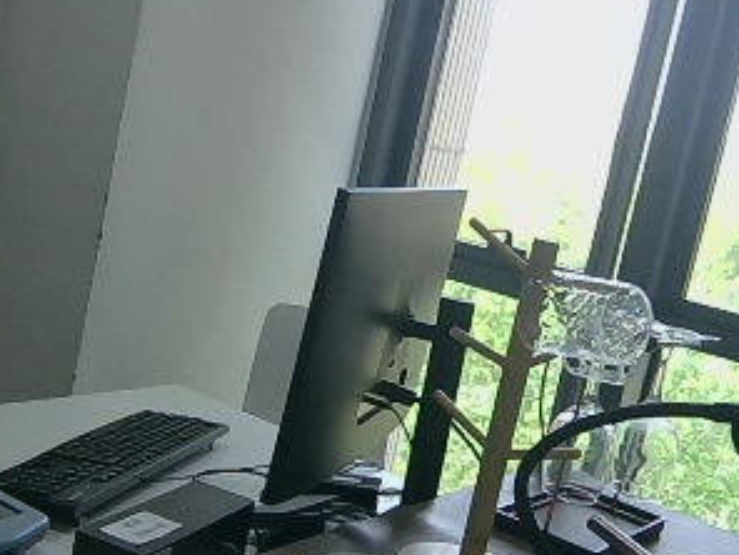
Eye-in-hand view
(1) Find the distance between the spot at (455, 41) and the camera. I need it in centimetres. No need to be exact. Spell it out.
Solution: Three hundred forty centimetres
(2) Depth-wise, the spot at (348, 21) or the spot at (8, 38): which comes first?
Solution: The spot at (8, 38)
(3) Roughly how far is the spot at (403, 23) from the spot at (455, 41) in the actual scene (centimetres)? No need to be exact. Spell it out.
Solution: Eighteen centimetres
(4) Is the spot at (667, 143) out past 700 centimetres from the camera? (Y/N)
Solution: N
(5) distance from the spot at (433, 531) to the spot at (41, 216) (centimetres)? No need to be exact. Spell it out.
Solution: One hundred sixty-four centimetres
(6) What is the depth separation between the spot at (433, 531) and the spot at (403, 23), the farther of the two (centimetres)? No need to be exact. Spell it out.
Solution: Two hundred seven centimetres
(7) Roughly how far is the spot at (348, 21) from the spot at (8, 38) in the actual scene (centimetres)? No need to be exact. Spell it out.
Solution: Ninety-three centimetres
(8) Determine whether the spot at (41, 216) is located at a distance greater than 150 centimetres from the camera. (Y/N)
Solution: Y
